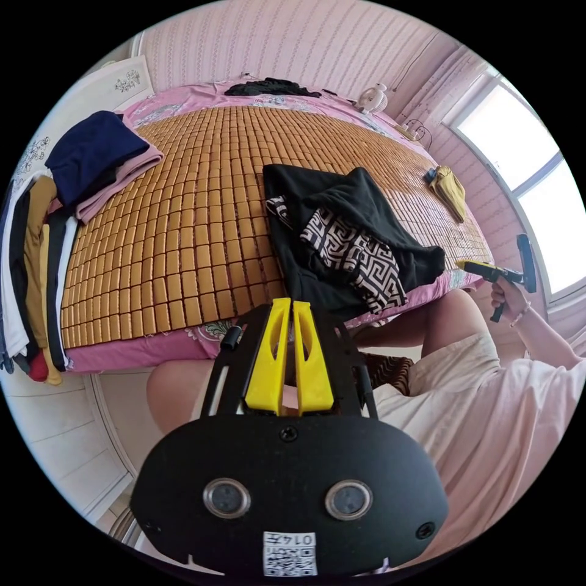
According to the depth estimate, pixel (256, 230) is 364 mm from the camera.
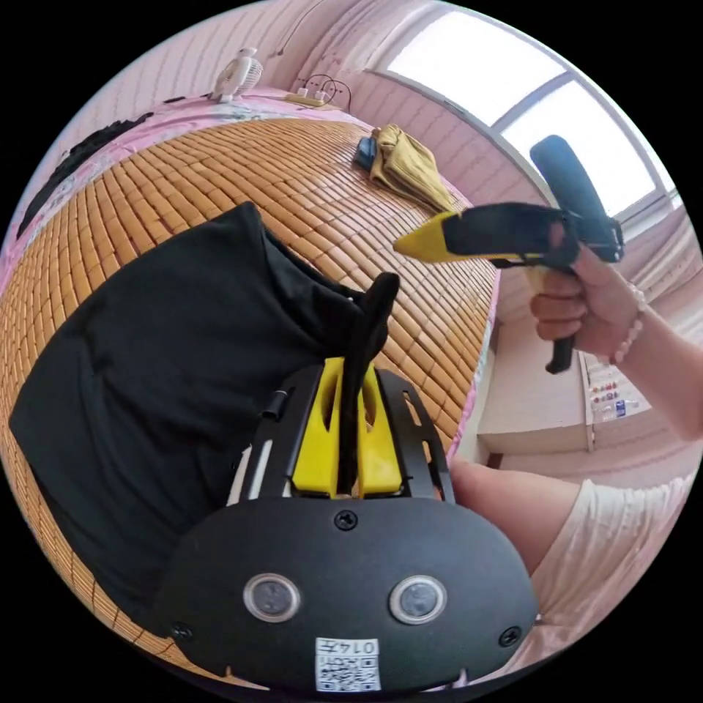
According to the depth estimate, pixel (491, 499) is 315 mm from the camera.
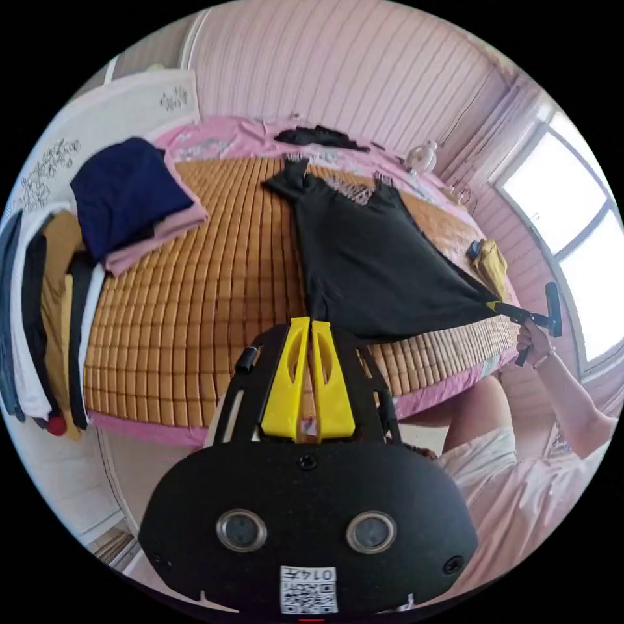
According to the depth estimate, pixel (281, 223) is 541 mm from the camera.
